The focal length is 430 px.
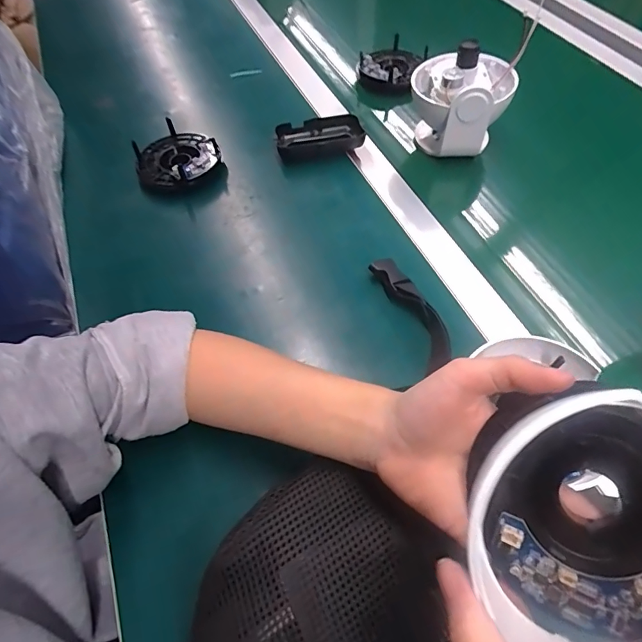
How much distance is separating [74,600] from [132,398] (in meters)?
0.13

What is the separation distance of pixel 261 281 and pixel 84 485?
0.23 metres

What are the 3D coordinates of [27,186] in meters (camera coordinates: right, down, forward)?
(-0.280, -0.128, 0.408)

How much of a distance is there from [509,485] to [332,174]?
0.40 metres

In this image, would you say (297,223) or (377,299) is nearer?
(377,299)

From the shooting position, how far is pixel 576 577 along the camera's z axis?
0.18 metres

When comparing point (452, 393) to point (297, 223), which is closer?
point (452, 393)

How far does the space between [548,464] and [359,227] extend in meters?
0.32

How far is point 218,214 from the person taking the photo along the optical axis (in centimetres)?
49.3

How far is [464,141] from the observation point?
1.659ft

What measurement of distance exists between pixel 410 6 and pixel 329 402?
1354 millimetres

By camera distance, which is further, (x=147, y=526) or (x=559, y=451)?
(x=147, y=526)

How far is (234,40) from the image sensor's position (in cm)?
72.4

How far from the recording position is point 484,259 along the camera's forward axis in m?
0.66

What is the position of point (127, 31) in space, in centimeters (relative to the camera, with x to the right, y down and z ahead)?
(-35.0, -52.5, 77.6)

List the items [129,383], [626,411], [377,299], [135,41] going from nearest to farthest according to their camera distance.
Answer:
[626,411]
[129,383]
[377,299]
[135,41]

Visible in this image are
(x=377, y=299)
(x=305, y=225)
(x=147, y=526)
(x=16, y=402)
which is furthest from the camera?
(x=305, y=225)

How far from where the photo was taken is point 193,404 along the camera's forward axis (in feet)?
1.00

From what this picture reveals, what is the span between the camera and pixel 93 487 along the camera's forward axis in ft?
0.98

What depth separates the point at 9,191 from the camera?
1.269ft

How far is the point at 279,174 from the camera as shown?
52.3cm

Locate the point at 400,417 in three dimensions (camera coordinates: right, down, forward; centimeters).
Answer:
(4.2, 5.2, 23.0)

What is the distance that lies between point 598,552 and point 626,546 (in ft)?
0.04
